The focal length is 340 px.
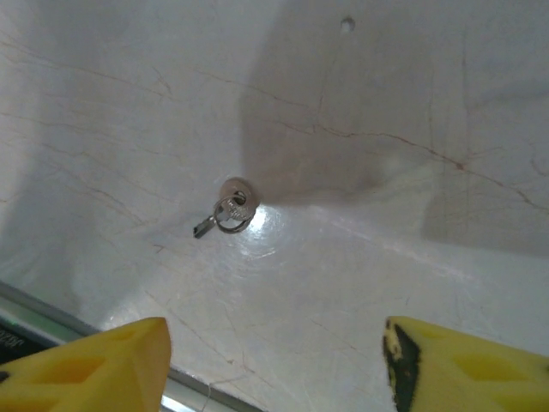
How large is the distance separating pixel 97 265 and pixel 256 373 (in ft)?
0.309

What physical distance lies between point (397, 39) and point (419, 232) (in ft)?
0.204

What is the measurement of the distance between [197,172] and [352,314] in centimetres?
8.4

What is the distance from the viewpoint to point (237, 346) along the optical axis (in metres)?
0.160

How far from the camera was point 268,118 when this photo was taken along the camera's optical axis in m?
0.114

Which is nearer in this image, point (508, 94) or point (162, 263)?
point (508, 94)

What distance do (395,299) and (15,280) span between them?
198 mm

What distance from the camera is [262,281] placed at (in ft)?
0.465

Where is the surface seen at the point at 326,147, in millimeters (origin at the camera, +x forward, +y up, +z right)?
(113, 20, 19)

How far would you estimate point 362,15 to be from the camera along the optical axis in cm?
9.6

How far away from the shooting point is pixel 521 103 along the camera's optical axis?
3.71 inches

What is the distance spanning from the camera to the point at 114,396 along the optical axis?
6.4 centimetres

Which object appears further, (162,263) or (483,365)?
(162,263)

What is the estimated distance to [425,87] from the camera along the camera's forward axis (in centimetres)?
9.9

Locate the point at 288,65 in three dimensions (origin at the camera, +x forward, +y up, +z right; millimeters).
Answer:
(106, 45, 6)

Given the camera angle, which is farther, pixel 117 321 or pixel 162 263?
pixel 117 321

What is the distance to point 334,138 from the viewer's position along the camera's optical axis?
0.111 m

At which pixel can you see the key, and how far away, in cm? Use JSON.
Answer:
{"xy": [225, 212], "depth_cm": 13.3}
